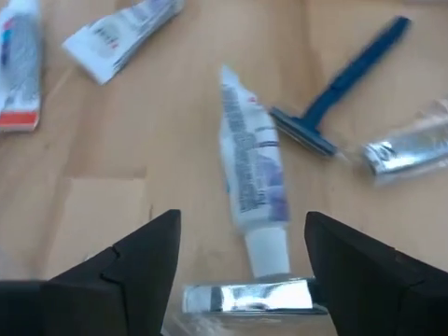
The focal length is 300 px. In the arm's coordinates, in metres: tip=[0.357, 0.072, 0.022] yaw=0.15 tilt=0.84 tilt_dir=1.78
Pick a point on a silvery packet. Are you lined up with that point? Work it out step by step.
Silvery packet: at (246, 297)
Going straight down, the gripper lands at: (249, 237)
Gap right in the image ≈ -0.002 m
Gap up in the image ≈ -0.023 m
Image right, in the arm's axes = (cos(yaw), sin(yaw)) = (cos(0.15), sin(0.15)) = (0.989, 0.149)
Image up, in the arm's axes = (-sin(yaw), cos(yaw)) = (-0.149, 0.989)
Move = gap right × image right + gap up × image up = -0.002 × (0.989, 0.149) + (-0.023) × (-0.149, 0.989) = (0.001, -0.023) m
New position = tip + move = (0.357, 0.072) + (0.001, -0.023) = (0.358, 0.049) m
Distance to move = √(0.001² + (-0.023)²) = 0.023 m
Lined up (within 0.02 m)? 0.023 ≥ 0.02, so no
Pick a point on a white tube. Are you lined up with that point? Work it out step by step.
White tube: at (246, 163)
Going straight down, the gripper lands at: (249, 237)
Gap right in the image ≈ 0.000 m
Gap up in the image ≈ 0.031 m
Image right, in the arm's axes = (cos(yaw), sin(yaw)) = (cos(0.15), sin(0.15)) = (0.989, 0.149)
Image up, in the arm's axes = (-sin(yaw), cos(yaw)) = (-0.149, 0.989)
Move = gap right × image right + gap up × image up = 0.000 × (0.989, 0.149) + 0.031 × (-0.149, 0.989) = (-0.005, 0.031) m
New position = tip + move = (0.357, 0.072) + (-0.005, 0.031) = (0.352, 0.103) m
Distance to move = √((-0.005)² + 0.031²) = 0.031 m
Lined up (within 0.02 m)? 0.031 ≥ 0.02, so no
